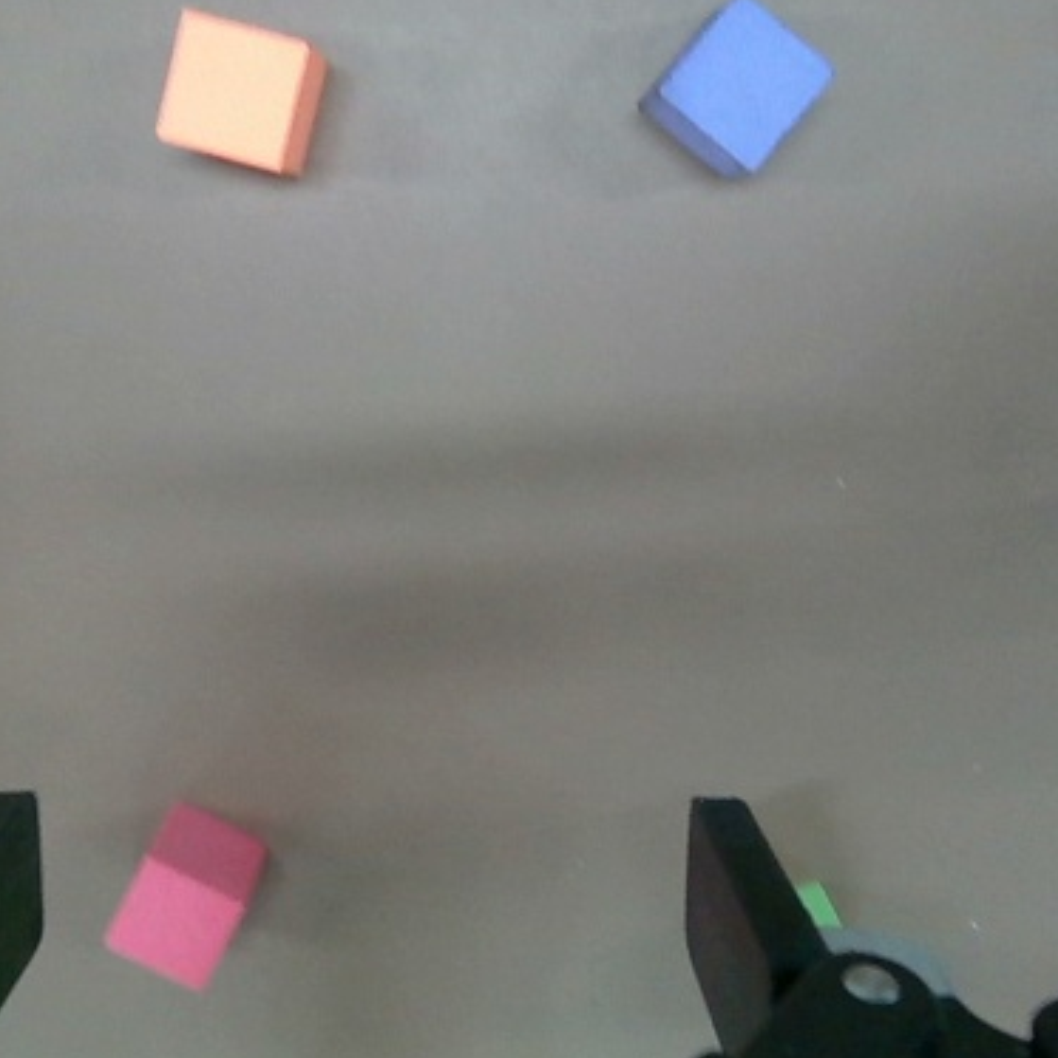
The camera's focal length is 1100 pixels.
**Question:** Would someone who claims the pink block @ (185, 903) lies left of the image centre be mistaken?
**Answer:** no

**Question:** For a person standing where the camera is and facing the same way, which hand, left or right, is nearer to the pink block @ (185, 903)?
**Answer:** left

